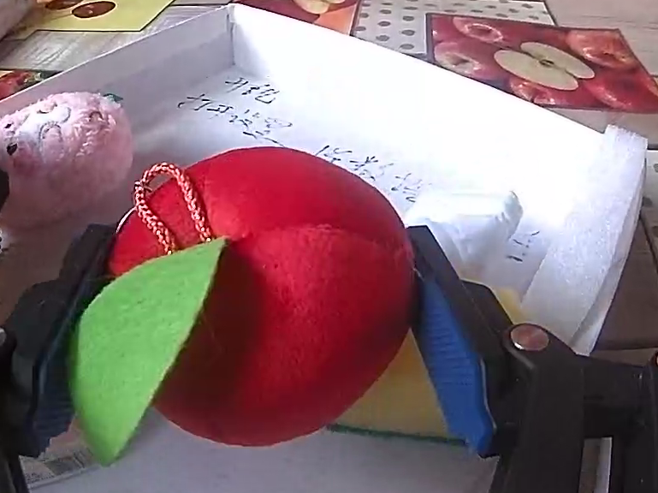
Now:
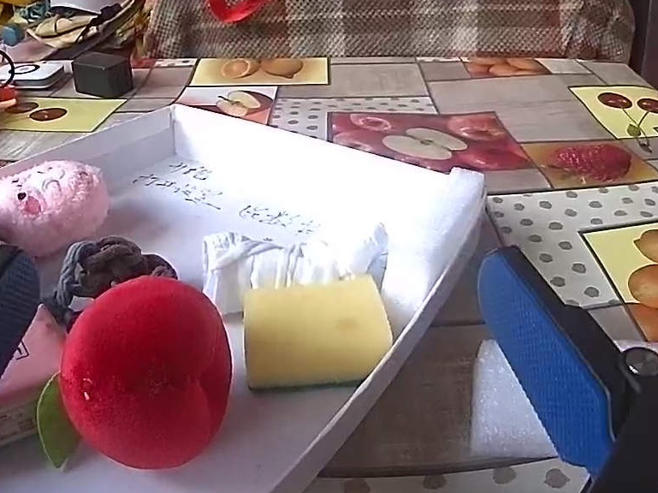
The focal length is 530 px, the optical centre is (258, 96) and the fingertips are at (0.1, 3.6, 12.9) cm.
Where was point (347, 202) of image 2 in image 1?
[465, 154]
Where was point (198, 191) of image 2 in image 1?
[262, 120]
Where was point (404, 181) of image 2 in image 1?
[536, 134]
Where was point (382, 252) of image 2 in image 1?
[515, 237]
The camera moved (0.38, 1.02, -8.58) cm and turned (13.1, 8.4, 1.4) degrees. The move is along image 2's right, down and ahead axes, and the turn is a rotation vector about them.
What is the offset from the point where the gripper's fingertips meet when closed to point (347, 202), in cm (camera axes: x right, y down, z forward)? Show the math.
In image 1: (465, 154)
Lens distortion: small
Without the rotation = (465, 154) rotated by (-13.1, -8.4, -1.4) degrees = (390, 272)
Parallax in y = 272 − 202 = 70 px
Pixels from centre = 272 − 96 = 176 px
Depth = (focal length × move down − pixels from centre × move ahead) / parallax = (530 × 1.02 − 176 × (-8.58)) / 70 = (540.6 − (-1510.08)) / 70 = 2050.68 / 70 = 29.3 cm
Right of the camera ≈ 5.1 cm
Down from the camera ≈ 6.0 cm
From the fingertips = (right, down, depth) − fingertips = (5.1, 6.0, 29.3) − (0.1, 3.6, 12.9) = (5.0, 2.4, 16.4) cm
Would the fingertips close on that exact spot? no
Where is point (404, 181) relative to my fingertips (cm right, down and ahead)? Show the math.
In image 1: (536, 134)
Lens distortion: noticeable, but triangulation still works here
Without the rotation = (536, 134) rotated by (-13.1, -8.4, -1.4) degrees = (454, 248)
Parallax in y = 248 − 181 = 67 px
Pixels from centre = 248 − 96 = 152 px
Depth = (focal length × move down − pixels from centre × move ahead) / parallax = (530 × 1.02 − 152 × (-8.58)) / 67 = (540.6 − (-1304.16)) / 67 = 1844.76 / 67 = 27.5 cm
Right of the camera ≈ 7.9 cm
Down from the camera ≈ 4.6 cm
From the fingertips = (right, down, depth) − fingertips = (7.9, 4.6, 27.5) − (0.1, 3.6, 12.9) = (7.8, 1.0, 14.6) cm
Would the fingertips close on that exact spot? no
